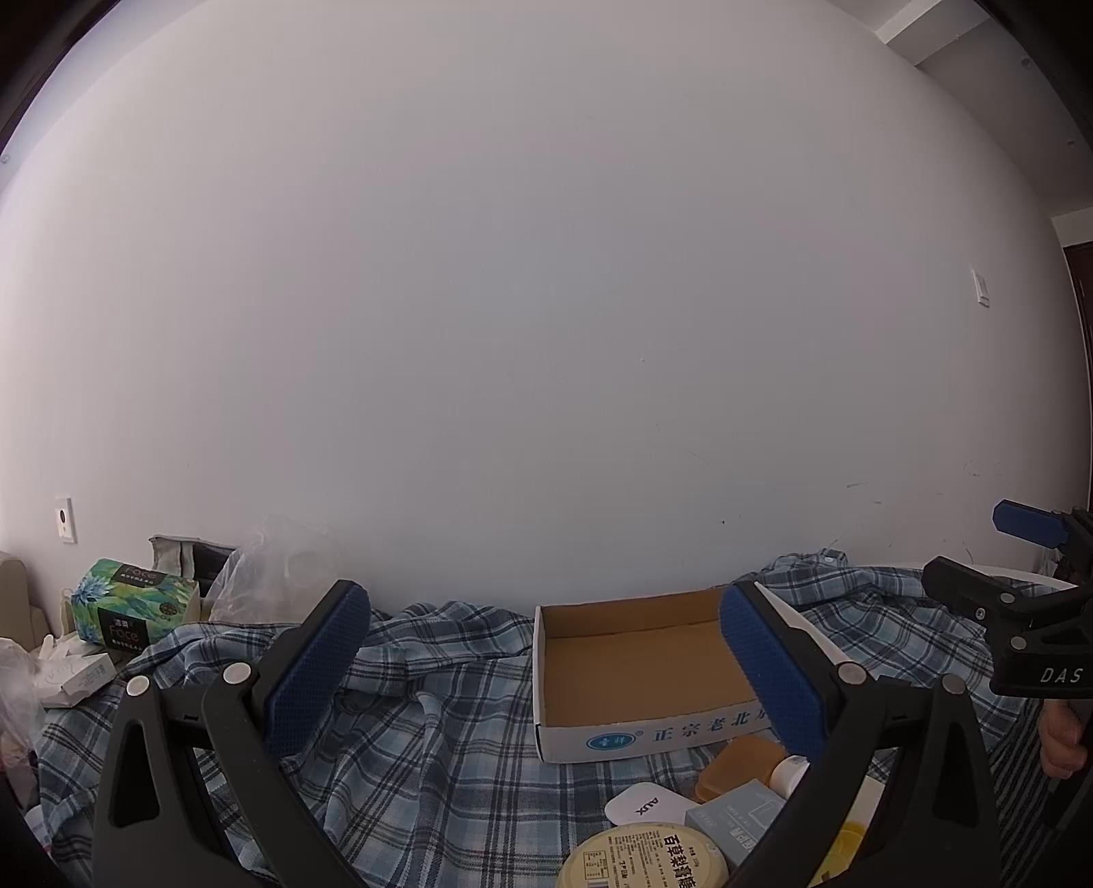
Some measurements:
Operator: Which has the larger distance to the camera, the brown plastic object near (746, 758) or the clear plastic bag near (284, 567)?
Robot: The clear plastic bag
